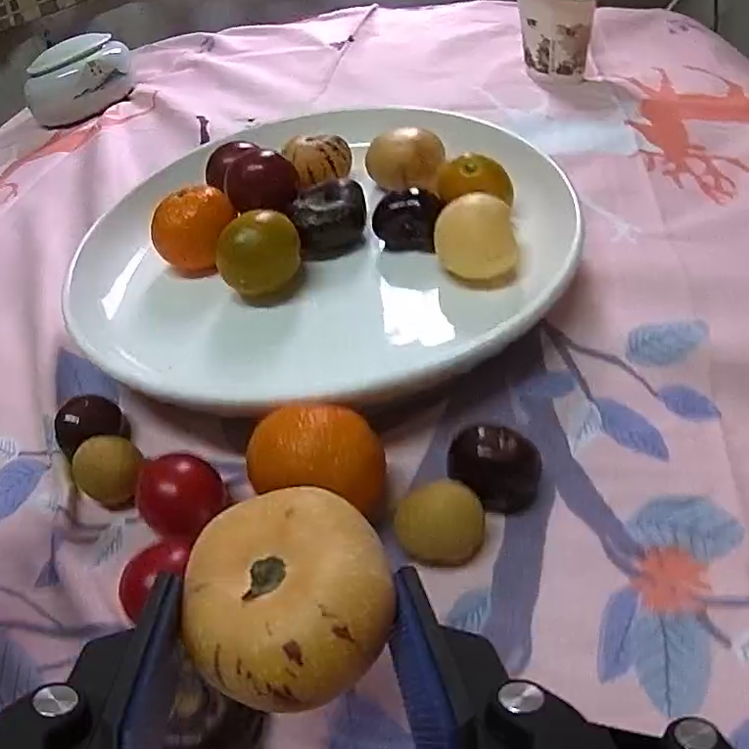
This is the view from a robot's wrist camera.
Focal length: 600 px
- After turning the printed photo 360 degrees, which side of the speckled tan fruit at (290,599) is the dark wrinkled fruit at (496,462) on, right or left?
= right
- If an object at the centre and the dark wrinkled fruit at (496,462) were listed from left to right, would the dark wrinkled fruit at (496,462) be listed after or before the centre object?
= after
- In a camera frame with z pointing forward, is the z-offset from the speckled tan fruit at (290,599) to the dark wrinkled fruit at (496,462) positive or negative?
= positive
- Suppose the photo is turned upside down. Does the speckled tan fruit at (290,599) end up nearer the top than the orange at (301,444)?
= yes
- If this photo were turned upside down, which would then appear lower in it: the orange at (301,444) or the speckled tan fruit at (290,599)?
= the orange
